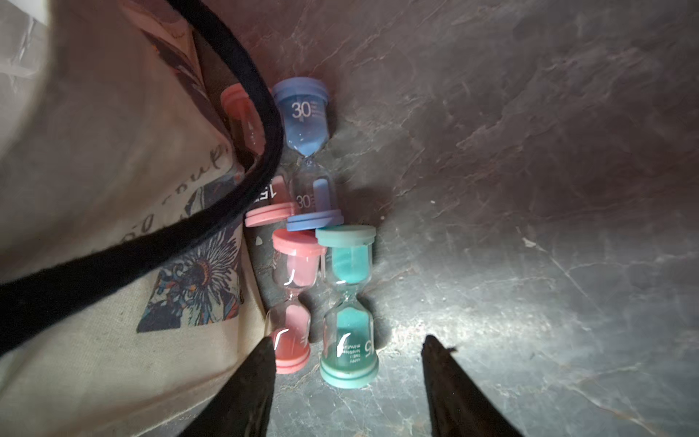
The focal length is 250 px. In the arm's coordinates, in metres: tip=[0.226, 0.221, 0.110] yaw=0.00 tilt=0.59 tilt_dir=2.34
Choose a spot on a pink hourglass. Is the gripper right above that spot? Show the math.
Pink hourglass: pixel (292, 299)
Going straight down, the gripper lands at: (403, 280)
Error right in the image ≈ -0.088 m
Error up in the image ≈ -0.021 m
Image right, in the arm's axes = (cos(yaw), sin(yaw)) = (cos(0.00), sin(0.00)) = (1.000, 0.000)
Image up, in the arm's axes = (-sin(yaw), cos(yaw)) = (0.000, 1.000)
Move = error right × image right + error up × image up = -0.088 × (1.000, 0.000) + (-0.021) × (0.000, 1.000) = (-0.088, -0.021) m
Goal = tip + move = (0.226, 0.221) + (-0.088, -0.021) = (0.138, 0.200) m
Length of the move = √((-0.088)² + (-0.021)²) = 0.090 m
Lined up (within 0.02 m)? 0.090 ≥ 0.02, so no
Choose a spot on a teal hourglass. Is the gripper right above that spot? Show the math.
Teal hourglass: pixel (350, 302)
Going straight down, the gripper lands at: (403, 280)
Error right in the image ≈ -0.034 m
Error up in the image ≈ -0.014 m
Image right, in the arm's axes = (cos(yaw), sin(yaw)) = (cos(0.00), sin(0.00)) = (1.000, 0.000)
Image up, in the arm's axes = (-sin(yaw), cos(yaw)) = (0.000, 1.000)
Move = error right × image right + error up × image up = -0.034 × (1.000, 0.000) + (-0.014) × (0.000, 1.000) = (-0.034, -0.014) m
Goal = tip + move = (0.226, 0.221) + (-0.034, -0.014) = (0.192, 0.207) m
Length of the move = √((-0.034)² + (-0.014)²) = 0.037 m
Lined up (within 0.02 m)? 0.037 ≥ 0.02, so no
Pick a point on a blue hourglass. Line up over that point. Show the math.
Blue hourglass: pixel (308, 151)
Going straight down, the gripper lands at: (403, 280)
Error right in the image ≈ -0.068 m
Error up in the image ≈ 0.091 m
Image right, in the arm's axes = (cos(yaw), sin(yaw)) = (cos(0.00), sin(0.00)) = (1.000, 0.000)
Image up, in the arm's axes = (-sin(yaw), cos(yaw)) = (0.000, 1.000)
Move = error right × image right + error up × image up = -0.068 × (1.000, 0.000) + 0.091 × (0.000, 1.000) = (-0.068, 0.091) m
Goal = tip + move = (0.226, 0.221) + (-0.068, 0.091) = (0.158, 0.312) m
Length of the move = √((-0.068)² + 0.091²) = 0.114 m
Lined up before the move (within 0.02 m)? 0.114 ≥ 0.02, so no
